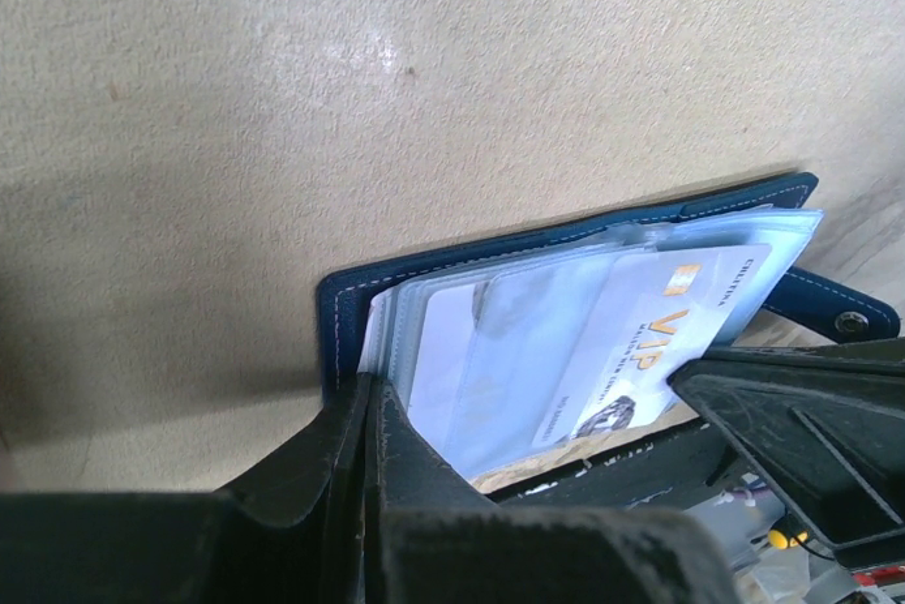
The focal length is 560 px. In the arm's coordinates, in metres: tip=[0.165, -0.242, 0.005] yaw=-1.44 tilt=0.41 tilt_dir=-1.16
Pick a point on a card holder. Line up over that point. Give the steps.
Card holder: pixel (837, 311)
Going straight down, the gripper lands at: (362, 375)
Gap right in the image ≈ 0.178 m
Gap up in the image ≈ -0.022 m, ignoring height (the point only appears above the landing spot because of the viewpoint)
Image right, in the arm's axes = (cos(yaw), sin(yaw)) = (cos(-1.44), sin(-1.44)) = (0.130, -0.991)
Image up, in the arm's axes = (-sin(yaw), cos(yaw)) = (0.991, 0.130)
Move = gap right × image right + gap up × image up = 0.178 × (0.130, -0.991) + (-0.022) × (0.991, 0.130) = (0.001, -0.179) m
Target = tip + move = (0.165, -0.242) + (0.001, -0.179) = (0.166, -0.421) m
Distance to move = √(0.001² + (-0.179)²) = 0.179 m
Lined up before the move (within 0.02 m)? 0.179 ≥ 0.02, so no
